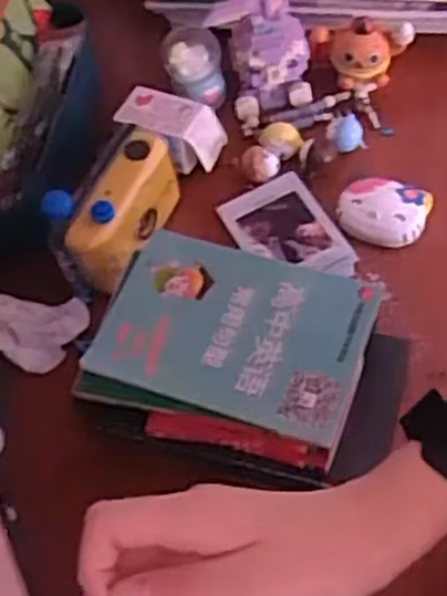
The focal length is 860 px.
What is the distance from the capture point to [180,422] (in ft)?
1.580

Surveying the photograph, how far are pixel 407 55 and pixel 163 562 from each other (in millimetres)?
458

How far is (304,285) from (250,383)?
6.7 cm

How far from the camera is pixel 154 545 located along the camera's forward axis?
34.2cm

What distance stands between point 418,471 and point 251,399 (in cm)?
13.4

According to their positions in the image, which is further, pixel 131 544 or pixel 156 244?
pixel 156 244

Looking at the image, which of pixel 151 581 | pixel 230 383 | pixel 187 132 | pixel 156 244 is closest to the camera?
pixel 151 581

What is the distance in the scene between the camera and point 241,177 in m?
0.645

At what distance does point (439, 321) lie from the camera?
587 mm

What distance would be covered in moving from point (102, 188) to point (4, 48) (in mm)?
150

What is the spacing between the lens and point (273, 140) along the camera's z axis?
2.115 feet

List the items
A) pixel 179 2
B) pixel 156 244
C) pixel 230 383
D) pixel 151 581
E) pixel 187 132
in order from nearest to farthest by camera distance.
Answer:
pixel 151 581
pixel 230 383
pixel 156 244
pixel 187 132
pixel 179 2

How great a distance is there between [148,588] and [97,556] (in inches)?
0.91

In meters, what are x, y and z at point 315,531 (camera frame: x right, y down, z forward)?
(0.036, 0.090, 0.338)

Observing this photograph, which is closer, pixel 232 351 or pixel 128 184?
pixel 232 351

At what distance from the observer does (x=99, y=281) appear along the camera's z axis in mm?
596

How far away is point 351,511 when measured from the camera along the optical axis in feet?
1.125

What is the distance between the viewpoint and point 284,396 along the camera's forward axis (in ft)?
1.517

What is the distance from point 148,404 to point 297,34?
33.6cm

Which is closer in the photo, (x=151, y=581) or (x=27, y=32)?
(x=151, y=581)

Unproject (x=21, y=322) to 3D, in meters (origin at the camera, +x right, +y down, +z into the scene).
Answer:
(-0.132, 0.015, 0.591)

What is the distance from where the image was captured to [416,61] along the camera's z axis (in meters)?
0.654

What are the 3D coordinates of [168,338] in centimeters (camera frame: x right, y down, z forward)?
(-3.0, 2.2, 49.3)
